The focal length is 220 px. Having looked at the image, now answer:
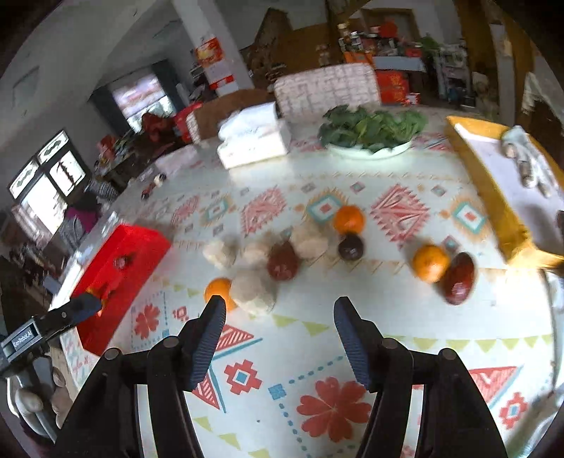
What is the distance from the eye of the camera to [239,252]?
25.9 cm

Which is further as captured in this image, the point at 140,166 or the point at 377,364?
the point at 140,166

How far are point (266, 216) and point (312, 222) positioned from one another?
0.07m

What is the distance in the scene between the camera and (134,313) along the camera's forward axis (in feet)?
0.82

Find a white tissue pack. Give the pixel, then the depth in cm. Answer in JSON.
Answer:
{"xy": [252, 135], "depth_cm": 38.0}

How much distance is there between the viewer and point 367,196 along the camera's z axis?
0.816ft

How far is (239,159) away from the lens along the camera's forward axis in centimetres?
41.6

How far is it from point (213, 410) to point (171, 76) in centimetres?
742.7

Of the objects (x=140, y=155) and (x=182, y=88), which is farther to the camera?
(x=182, y=88)

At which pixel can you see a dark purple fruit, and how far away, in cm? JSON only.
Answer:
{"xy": [350, 246], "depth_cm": 18.6}

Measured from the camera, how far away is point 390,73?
1283 mm

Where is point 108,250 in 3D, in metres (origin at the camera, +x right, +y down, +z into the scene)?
(-0.401, 0.016, 0.395)

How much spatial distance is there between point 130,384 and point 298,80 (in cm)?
93.2

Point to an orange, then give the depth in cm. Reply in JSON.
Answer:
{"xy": [348, 218], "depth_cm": 20.1}

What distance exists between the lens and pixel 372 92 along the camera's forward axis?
2.015ft

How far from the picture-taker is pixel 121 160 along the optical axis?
9.327 feet

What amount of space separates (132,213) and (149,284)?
0.37 m

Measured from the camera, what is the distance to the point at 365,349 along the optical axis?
0.07 metres

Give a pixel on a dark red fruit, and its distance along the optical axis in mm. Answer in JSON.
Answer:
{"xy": [282, 262], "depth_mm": 192}

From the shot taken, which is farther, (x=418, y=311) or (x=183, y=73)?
(x=183, y=73)

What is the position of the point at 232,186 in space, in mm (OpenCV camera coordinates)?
(-84, -104, 382)
